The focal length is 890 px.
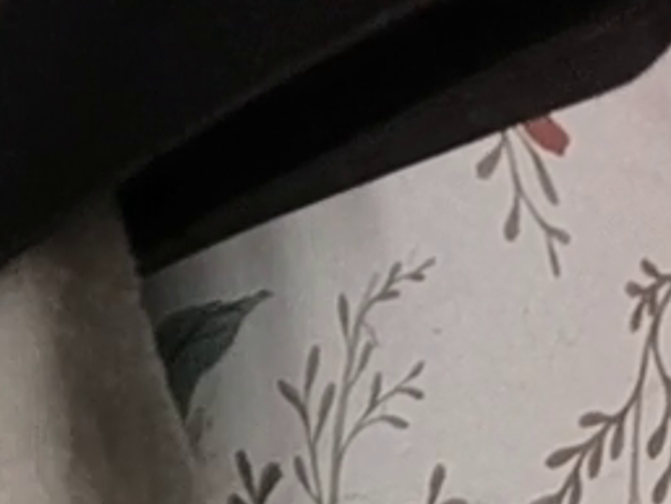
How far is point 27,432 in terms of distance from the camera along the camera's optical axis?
70 mm

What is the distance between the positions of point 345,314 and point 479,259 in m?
0.025

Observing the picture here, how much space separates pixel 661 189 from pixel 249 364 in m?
0.088

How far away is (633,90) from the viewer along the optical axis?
0.537ft

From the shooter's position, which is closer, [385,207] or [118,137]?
[118,137]

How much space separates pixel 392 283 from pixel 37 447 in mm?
69

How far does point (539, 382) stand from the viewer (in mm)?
136

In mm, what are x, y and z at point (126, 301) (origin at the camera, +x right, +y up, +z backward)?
(-19, -4, -79)

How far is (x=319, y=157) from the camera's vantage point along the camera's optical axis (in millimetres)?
72

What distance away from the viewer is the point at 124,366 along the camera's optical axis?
0.077 m

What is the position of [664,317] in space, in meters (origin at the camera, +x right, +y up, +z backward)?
(0.059, -0.010, -0.151)

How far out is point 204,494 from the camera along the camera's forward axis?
0.110 meters

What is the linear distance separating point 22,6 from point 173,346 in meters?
0.065

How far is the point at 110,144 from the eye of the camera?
5.7 cm

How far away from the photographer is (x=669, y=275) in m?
0.155

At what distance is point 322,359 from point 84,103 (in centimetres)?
7.2

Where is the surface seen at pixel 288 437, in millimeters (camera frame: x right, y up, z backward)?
(-6, -25, -117)

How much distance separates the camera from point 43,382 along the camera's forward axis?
2.84 inches

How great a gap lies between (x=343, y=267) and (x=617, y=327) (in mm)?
51
